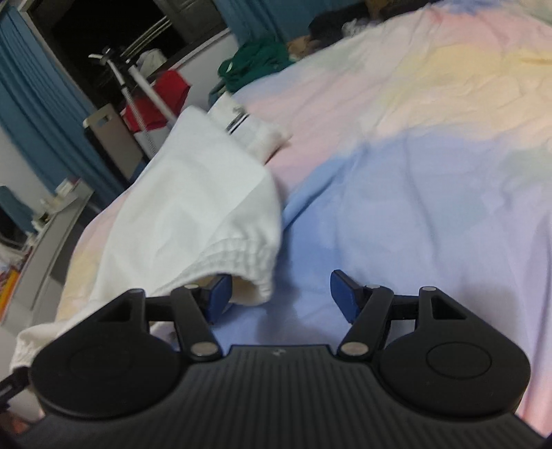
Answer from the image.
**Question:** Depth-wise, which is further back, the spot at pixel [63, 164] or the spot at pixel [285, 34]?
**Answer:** The spot at pixel [63, 164]

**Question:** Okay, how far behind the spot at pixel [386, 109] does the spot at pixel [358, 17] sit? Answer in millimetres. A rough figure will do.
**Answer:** 724 mm

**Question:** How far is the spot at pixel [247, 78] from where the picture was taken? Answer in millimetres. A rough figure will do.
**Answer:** 1032 mm

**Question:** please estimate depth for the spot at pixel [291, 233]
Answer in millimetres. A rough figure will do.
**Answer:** 232 mm

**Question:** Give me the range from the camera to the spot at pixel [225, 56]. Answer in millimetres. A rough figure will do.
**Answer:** 1336 mm

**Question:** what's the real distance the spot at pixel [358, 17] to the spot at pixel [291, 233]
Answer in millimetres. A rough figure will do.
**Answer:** 1375 mm

